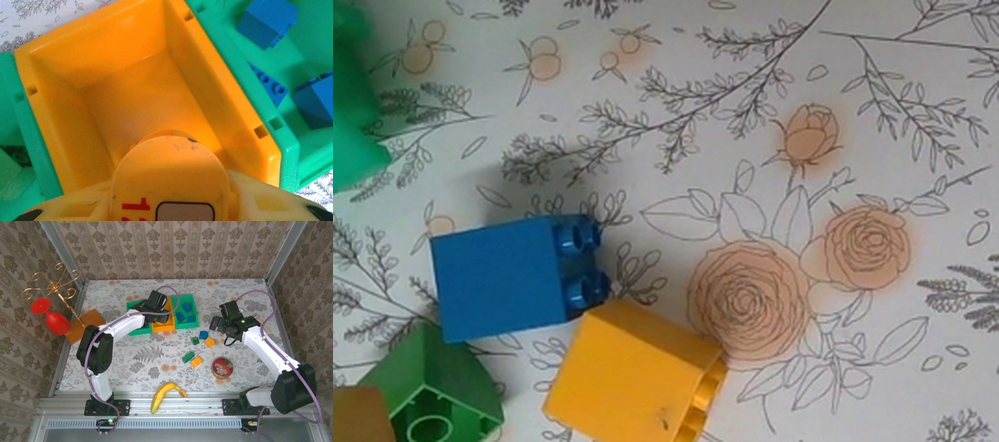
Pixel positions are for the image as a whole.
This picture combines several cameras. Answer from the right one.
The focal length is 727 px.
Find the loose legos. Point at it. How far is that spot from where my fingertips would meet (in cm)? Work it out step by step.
Where the fingertips would meet: pixel (751, 418), depth ≈ 9.3 cm
Loose legos: pixel (634, 382), depth ≈ 20.2 cm
Ahead = object depth - fingertip depth = 20.2 - 9.3 = 10.9 cm
Right of the fingertips ≈ -3.1 cm
Down from the fingertips ≈ 3.1 cm
Total distance = √(ahead² + right² + down²) = √(10.9² + (-3.1)² + 3.1²) = 11.7 cm
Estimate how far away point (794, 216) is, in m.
0.231
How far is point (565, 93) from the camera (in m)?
0.245
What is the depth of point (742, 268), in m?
0.232
